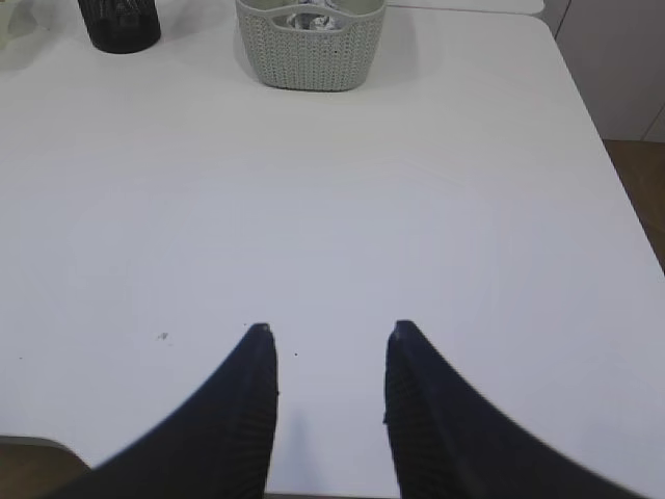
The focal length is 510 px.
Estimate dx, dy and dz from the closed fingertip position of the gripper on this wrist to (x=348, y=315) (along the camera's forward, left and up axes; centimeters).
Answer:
(25.6, -1.2, -3.9)

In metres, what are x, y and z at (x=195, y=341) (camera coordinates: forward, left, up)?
(0.360, 0.098, -0.079)

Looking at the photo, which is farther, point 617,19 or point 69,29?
point 617,19

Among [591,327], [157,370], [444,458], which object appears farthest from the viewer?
[591,327]

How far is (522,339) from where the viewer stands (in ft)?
1.215

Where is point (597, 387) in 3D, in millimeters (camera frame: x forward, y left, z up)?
(349, -179, -107)

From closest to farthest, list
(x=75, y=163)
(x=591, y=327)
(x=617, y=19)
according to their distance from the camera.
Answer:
1. (x=591, y=327)
2. (x=75, y=163)
3. (x=617, y=19)

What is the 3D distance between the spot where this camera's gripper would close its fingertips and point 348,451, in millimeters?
227

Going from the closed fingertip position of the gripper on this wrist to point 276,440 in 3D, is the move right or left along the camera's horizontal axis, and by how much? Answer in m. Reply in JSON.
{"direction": "left", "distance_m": 0.035}

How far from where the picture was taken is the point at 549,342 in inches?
14.53

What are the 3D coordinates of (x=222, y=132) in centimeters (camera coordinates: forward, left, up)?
(50.2, 11.0, 9.5)

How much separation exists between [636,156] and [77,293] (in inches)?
63.51

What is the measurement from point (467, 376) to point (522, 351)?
4.7 centimetres

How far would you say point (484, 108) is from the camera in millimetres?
543

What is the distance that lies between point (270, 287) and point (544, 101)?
1.215 ft

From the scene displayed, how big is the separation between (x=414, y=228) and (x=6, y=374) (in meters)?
0.315

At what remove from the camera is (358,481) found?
0.307 m

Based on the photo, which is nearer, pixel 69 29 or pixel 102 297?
pixel 102 297

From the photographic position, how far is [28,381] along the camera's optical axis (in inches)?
13.33

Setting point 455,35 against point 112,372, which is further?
point 455,35

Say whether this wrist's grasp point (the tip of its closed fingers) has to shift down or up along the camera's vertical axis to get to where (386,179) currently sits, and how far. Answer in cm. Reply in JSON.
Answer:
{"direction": "up", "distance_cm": 7.1}

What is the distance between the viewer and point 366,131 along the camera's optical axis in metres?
0.512

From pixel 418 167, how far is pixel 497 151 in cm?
8.4

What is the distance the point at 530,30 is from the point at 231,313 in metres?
0.527

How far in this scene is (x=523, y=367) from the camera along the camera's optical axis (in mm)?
356

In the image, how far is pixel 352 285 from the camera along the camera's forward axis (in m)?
0.394

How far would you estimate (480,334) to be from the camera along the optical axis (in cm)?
37.2
